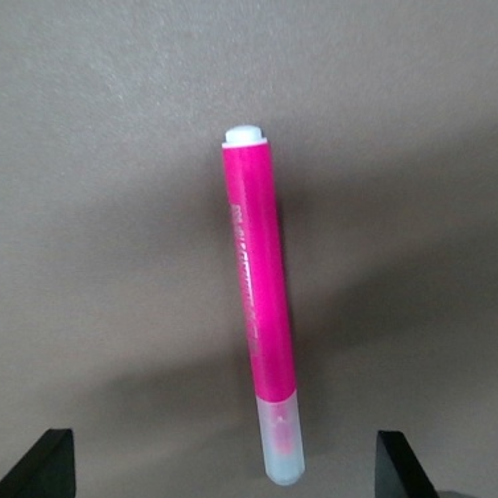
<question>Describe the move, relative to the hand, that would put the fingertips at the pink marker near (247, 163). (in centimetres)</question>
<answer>right: 0.7 cm / up: 8.9 cm / forward: 0.3 cm</answer>
